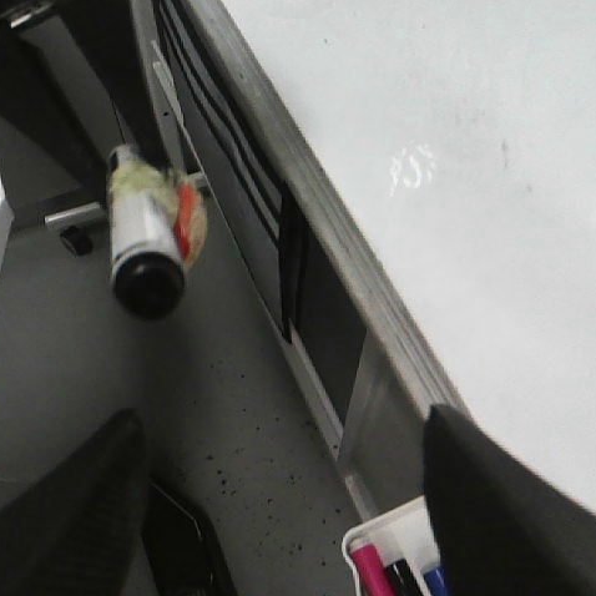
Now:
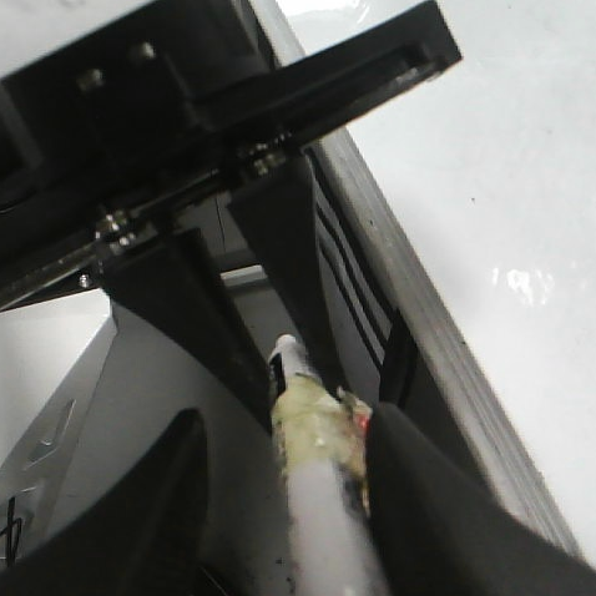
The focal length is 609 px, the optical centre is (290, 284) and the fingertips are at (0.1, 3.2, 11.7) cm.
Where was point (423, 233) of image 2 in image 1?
[286, 80]
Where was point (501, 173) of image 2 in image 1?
[347, 13]
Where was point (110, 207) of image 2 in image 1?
out of view
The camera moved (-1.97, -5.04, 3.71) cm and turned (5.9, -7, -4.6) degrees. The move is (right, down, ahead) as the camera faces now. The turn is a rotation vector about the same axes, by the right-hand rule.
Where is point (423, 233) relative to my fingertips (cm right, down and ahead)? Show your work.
Match in image 1: (286, 80)
Lens distortion: small
Without the rotation = (286, 80) rotated by (-5.9, 7, 4.6) degrees = (373, 150)
Disparity in y = 150 - 233 = -83 px
Pixels from centre = 150 - 284 = -134 px
Depth = (focal length * move down - pixels from centre * move ahead) / disparity = (609 * (-5.04) - (-134) * 3.71) / (-83) = (-3069.36 - (-497.14)) / (-83) = -2572.22 / (-83) = 31.0 cm
Right of the camera = (x - centre x) * depth / focal length = (423 - 290) * 31.0 / 609 = 6.8 cm
Down from the camera = (y - centre y) * depth / focal length = (233 - 284) * 31.0 / 609 = -2.6 cm
From the fingertips = (right, down, depth) - fingertips = (6.8, -2.6, 31.0) - (0.1, 3.2, 11.7) = (6.7, -5.8, 19.3) cm
Between the fingers? no
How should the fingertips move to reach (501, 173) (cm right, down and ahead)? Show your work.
Match in image 1: (347, 13)
Lens distortion: small
Without the rotation = (347, 13) rotated by (-5.9, 7, 4.6) degrees = (438, 89)
Disparity in y = 89 - 173 = -84 px
Pixels from centre = 89 - 284 = -195 px
Depth = (focal length * move down - pixels from centre * move ahead) / disparity = (609 * (-5.04) - (-195) * 3.71) / (-84) = (-3069.36 - (-723.45)) / (-84) = -2345.91 / (-84) = 27.9 cm
Right of the camera = (x - centre x) * depth / focal length = (501 - 290) * 27.9 / 609 = 9.7 cm
Down from the camera = (y - centre y) * depth / focal length = (173 - 284) * 27.9 / 609 = -5.1 cm
From the fingertips = (right, down, depth) - fingertips = (9.7, -5.1, 27.9) - (0.1, 3.2, 11.7) = (9.6, -8.3, 16.2) cm
Between the fingers? no
